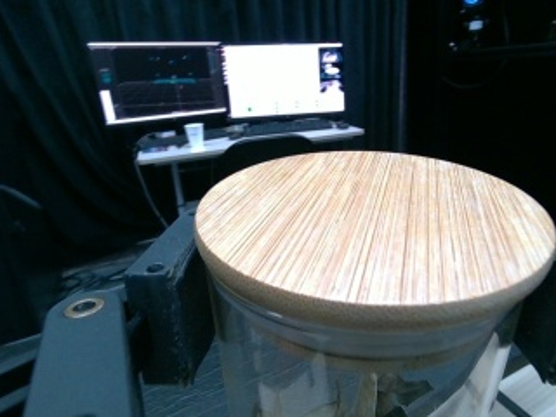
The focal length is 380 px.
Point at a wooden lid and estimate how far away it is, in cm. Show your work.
Position in the image: (365, 240)
Edges: (197, 241), (555, 241)
Span in the image = 555 - 197 = 358 px
True span ≈ 6.6 cm
Depth = focal length · true span / span in the image = 380 · 6.6 / 358 = 7.0 cm
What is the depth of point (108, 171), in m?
1.992
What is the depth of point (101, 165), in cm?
196.8
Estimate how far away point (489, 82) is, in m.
1.388
